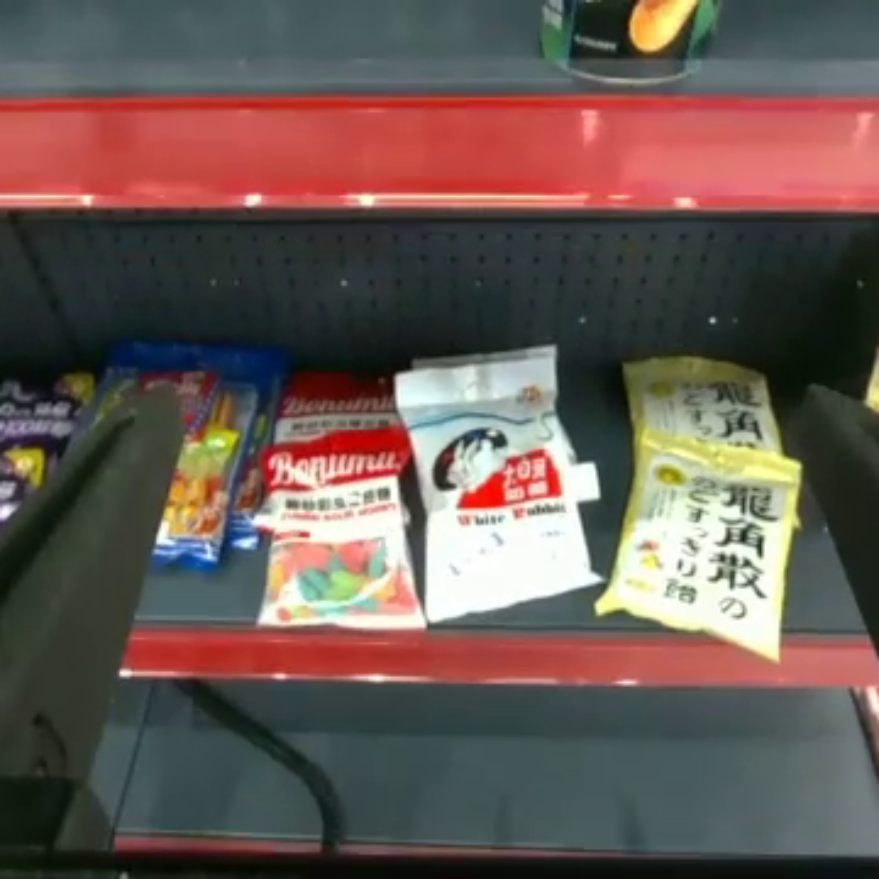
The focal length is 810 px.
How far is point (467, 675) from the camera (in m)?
0.625
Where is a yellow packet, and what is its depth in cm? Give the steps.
Location: (711, 501)
Endpoints: (626, 519), (787, 560)
Apparent span = sqrt((787 - 626)^2 + (560 - 519)^2) = 166 px
Physical span: about 12.5 cm
Depth = focal length * physical span / apparent span = 810 * 12.5 / 166 = 61.0 cm
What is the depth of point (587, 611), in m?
0.618
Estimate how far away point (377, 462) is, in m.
0.659
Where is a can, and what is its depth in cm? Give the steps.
Location: (618, 40)
Endpoints: (543, 42), (706, 42)
Apparent span = 706 - 543 = 163 px
Physical span: about 5.9 cm
Depth = focal length * physical span / apparent span = 810 * 5.9 / 163 = 29.3 cm
